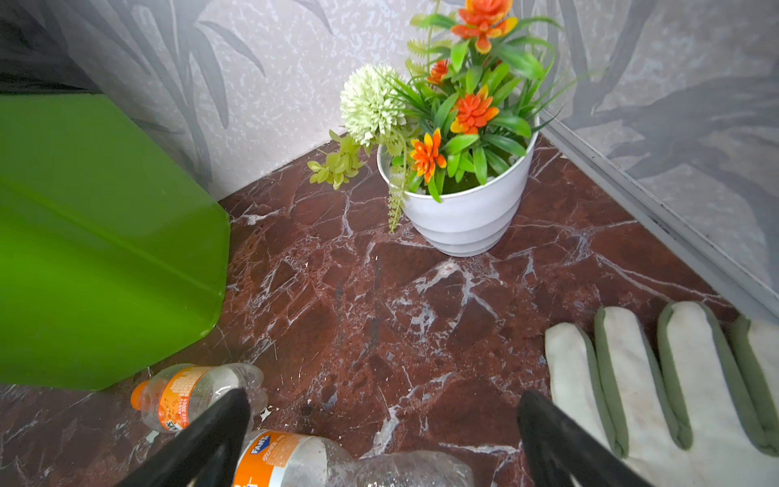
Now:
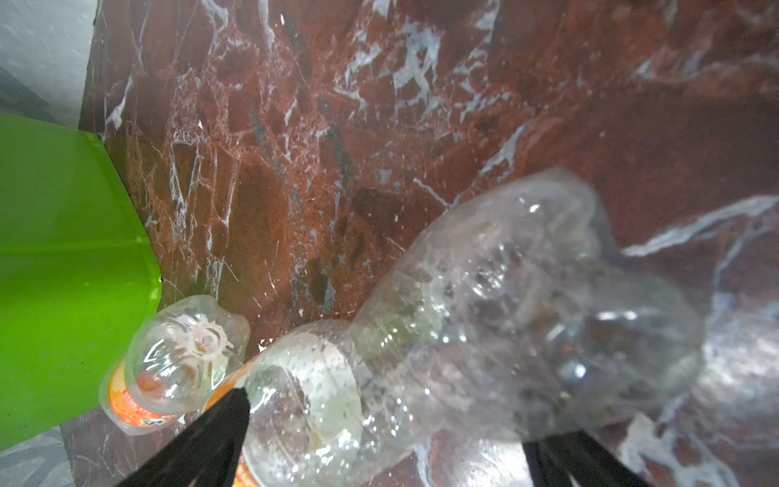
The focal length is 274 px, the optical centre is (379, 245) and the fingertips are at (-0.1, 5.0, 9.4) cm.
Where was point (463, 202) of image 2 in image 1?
[418, 390]
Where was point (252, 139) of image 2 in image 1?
[332, 293]
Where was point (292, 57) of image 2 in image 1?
[373, 275]
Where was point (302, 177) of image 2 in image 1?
[350, 329]
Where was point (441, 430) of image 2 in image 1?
out of view
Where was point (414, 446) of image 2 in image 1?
out of view
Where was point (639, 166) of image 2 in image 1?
[482, 413]
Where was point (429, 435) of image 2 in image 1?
out of view
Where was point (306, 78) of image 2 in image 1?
[374, 288]
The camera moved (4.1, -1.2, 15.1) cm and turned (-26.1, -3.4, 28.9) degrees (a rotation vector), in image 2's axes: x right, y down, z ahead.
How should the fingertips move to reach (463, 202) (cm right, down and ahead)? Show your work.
Match in image 1: (418, 390)
Lens distortion: small, but non-square pixels can throw off triangulation
Estimated depth ≈ 11.3 cm
Right of the camera = (x − centre x) × depth ÷ focal length = (463 − 379) × 11.3 ÷ 274 = 3.5 cm
Down from the camera = (y − centre y) × depth ÷ focal length = (202 − 245) × 11.3 ÷ 274 = -1.8 cm
From the fingertips = (right, down, depth) − fingertips = (3.5, -1.8, 11.3) − (-0.1, 5.0, 9.4) = (3.6, -6.8, 1.9) cm
Between the fingers? no
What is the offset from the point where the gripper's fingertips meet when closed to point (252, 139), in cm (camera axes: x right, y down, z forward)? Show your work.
Match in image 1: (332, 293)
Lens distortion: small
Without the rotation = (332, 293) rotated by (26.1, 3.4, -28.9) degrees = (346, 184)
Shift in x = 346 − 252 = 94 px
Pixels from centre = 346 − 379 = -33 px
Depth = (focal length × move right − pixels from centre × move ahead) ÷ shift = (274 × 4.1 − (-33) × 15.1) ÷ 94 = (1123.4 − (-498.3)) ÷ 94 = 1621.7 ÷ 94 = 17.3 cm
Right of the camera ≈ -8.0 cm
Down from the camera ≈ -6.2 cm
From the fingertips = (right, down, depth) − fingertips = (-8.0, -6.2, 17.3) − (-0.1, 5.0, 9.4) = (-7.9, -11.2, 7.9) cm
Between the fingers? no
